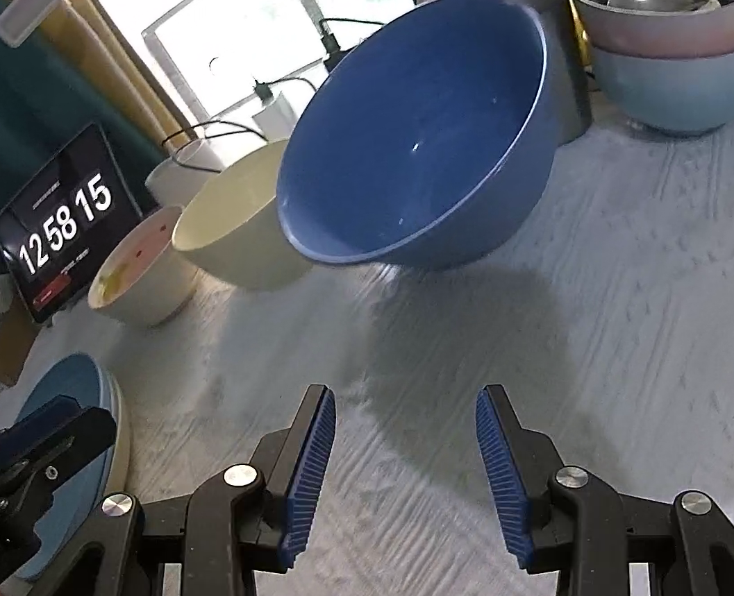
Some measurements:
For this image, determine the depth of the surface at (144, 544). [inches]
roughly 2.6 inches

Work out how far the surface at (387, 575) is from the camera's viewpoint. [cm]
roughly 14.1 centimeters

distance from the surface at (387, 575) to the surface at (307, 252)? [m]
roughly 0.143 meters

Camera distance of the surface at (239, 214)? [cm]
roughly 33.1 centimeters

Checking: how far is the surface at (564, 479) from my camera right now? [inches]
roughly 2.9 inches

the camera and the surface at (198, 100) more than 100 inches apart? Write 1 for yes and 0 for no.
0

